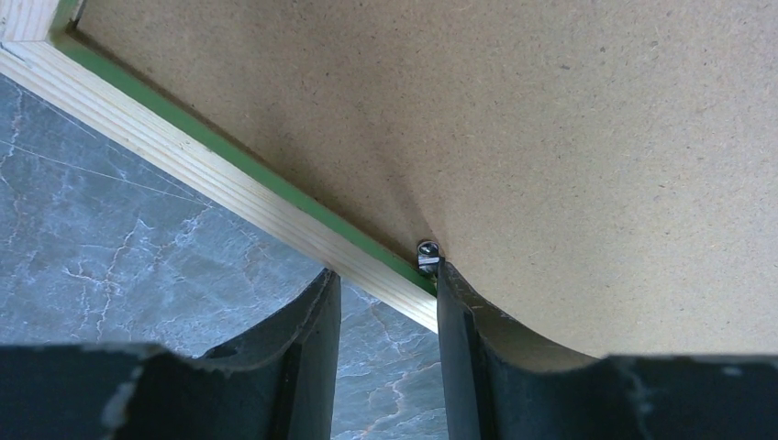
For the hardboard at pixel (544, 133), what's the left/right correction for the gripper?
4.5 centimetres to the right

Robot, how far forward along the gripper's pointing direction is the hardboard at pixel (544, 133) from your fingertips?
1.0 centimetres

